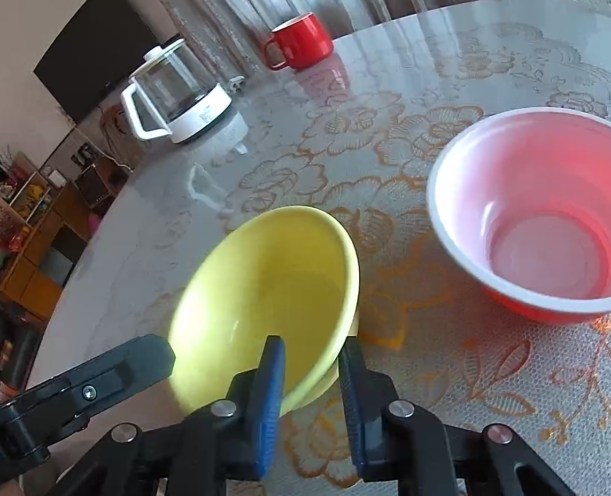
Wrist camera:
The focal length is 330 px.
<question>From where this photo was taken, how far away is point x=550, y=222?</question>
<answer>5.5 inches</answer>
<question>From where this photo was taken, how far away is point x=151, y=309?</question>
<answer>10.4 inches</answer>
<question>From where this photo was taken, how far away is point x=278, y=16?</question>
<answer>52.8 inches</answer>
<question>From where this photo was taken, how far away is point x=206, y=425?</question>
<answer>2.7 inches</answer>
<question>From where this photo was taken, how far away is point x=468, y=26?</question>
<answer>14.1 inches</answer>
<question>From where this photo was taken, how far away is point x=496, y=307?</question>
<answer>5.2 inches</answer>
